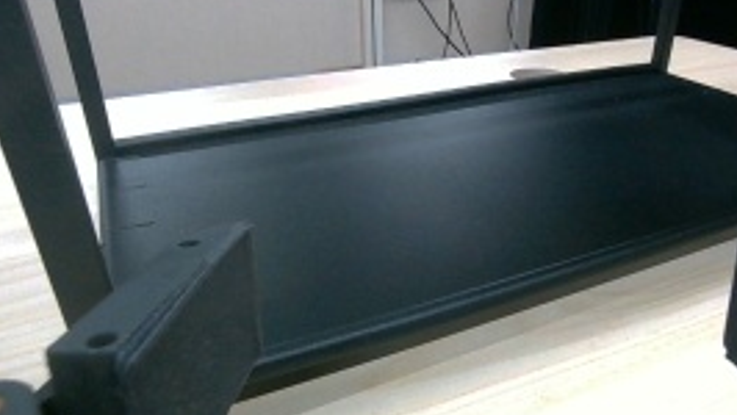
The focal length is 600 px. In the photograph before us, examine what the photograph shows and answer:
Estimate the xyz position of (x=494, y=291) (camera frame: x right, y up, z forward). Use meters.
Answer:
(0.042, -0.028, 0.196)

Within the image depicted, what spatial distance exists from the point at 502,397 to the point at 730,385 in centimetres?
7.0

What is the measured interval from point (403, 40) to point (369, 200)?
1525mm

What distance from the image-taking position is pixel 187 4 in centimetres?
144.2

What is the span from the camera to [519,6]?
1.783 m

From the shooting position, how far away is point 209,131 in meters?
0.330

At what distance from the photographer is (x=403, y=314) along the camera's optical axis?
7.34 inches

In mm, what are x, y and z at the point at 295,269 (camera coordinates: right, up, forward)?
(-25, -22, 216)

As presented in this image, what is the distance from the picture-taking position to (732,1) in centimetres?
108.1

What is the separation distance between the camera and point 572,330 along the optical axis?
0.196m

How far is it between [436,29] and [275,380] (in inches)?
65.49

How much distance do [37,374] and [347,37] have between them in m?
1.528

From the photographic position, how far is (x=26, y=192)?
12.6 cm

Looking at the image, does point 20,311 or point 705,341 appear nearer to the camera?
point 705,341

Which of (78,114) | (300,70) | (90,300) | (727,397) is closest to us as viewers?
(90,300)

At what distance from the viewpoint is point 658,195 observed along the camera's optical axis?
0.847 feet

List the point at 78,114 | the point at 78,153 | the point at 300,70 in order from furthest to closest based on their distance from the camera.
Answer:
the point at 300,70
the point at 78,114
the point at 78,153

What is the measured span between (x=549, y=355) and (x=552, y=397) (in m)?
0.018

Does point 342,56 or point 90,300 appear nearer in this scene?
point 90,300

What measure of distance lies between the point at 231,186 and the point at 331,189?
4.5 cm

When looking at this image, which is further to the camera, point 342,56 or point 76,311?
point 342,56

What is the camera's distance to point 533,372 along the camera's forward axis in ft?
0.591

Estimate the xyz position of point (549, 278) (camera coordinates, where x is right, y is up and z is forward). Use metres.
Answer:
(0.063, -0.025, 0.203)
